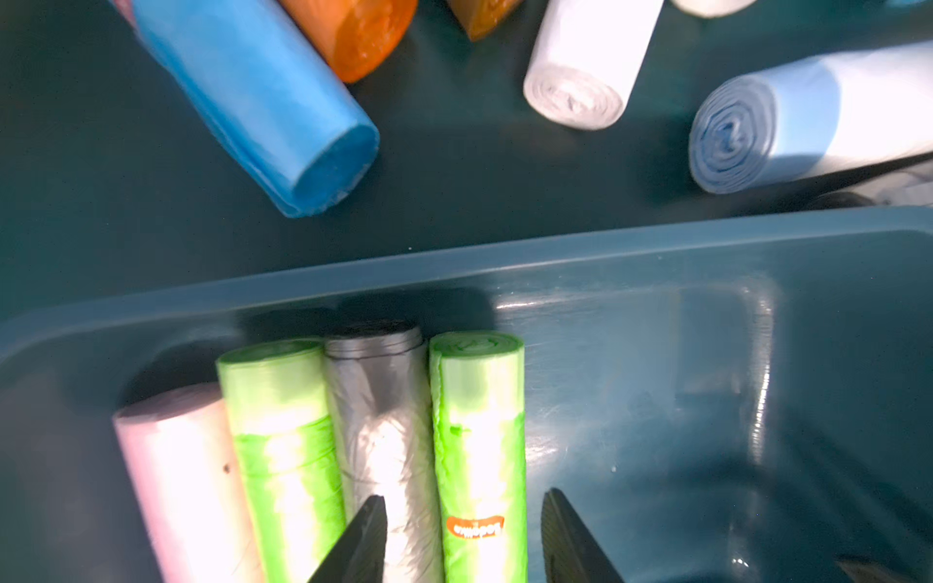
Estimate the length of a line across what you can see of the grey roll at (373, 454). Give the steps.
True size ~ 3.8 cm
Endpoints: (338, 458), (433, 450)
Size in pixels = sqrt((433 - 338)**2 + (458 - 450)**2) = 95 px
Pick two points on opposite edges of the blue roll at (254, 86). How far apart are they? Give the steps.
True size ~ 4.5 cm
Endpoints: (207, 125), (309, 42)
Size in pixels = sqrt((309 - 207)**2 + (125 - 42)**2) = 132 px
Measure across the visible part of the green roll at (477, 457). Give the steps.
True size ~ 3.8 cm
Endpoints: (435, 458), (524, 456)
Size in pixels = sqrt((524 - 435)**2 + (458 - 456)**2) = 89 px
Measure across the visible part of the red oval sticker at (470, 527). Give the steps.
True size ~ 2.4 cm
Endpoints: (447, 528), (504, 527)
Size in pixels = sqrt((504 - 447)**2 + (528 - 527)**2) = 57 px
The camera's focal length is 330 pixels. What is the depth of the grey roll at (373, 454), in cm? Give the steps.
Depth = focal length * true size / size in pixels = 330 * 3.8 / 95 = 13.2 cm
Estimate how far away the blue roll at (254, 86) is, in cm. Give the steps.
Depth = focal length * true size / size in pixels = 330 * 4.5 / 132 = 11.2 cm
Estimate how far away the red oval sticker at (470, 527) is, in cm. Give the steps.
Depth = focal length * true size / size in pixels = 330 * 2.4 / 57 = 13.9 cm
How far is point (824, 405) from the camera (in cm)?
16.6
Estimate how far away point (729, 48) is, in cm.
15.9
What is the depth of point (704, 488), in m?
0.20
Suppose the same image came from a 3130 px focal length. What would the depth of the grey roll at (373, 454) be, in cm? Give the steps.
Depth = focal length * true size / size in pixels = 3130 * 3.8 / 95 = 125.2 cm
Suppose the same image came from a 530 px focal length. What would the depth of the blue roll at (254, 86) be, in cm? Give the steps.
Depth = focal length * true size / size in pixels = 530 * 4.5 / 132 = 18.1 cm
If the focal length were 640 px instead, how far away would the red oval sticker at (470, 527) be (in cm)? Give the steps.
Depth = focal length * true size / size in pixels = 640 * 2.4 / 57 = 26.9 cm
